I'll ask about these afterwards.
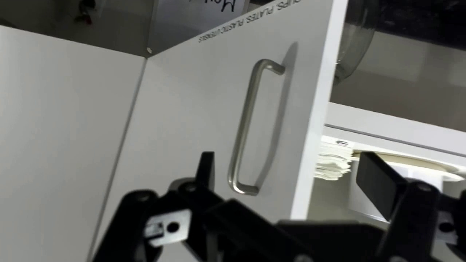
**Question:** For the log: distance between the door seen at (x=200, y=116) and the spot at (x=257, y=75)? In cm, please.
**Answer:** 10.9

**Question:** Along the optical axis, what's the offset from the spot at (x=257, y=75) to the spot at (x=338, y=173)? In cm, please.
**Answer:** 43.5

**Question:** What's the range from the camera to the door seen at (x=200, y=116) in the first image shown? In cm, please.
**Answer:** 27.9

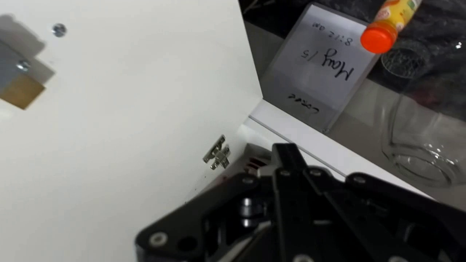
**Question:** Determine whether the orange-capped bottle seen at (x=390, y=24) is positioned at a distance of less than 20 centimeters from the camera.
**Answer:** Nope.

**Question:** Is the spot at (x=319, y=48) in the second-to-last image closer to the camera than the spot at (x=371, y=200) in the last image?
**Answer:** Nope.

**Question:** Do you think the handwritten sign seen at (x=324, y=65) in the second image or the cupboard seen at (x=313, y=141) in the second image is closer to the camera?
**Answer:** cupboard

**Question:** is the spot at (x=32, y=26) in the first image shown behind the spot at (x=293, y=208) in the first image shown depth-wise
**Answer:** Yep.

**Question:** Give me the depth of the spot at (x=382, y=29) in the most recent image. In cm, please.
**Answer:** 58.0

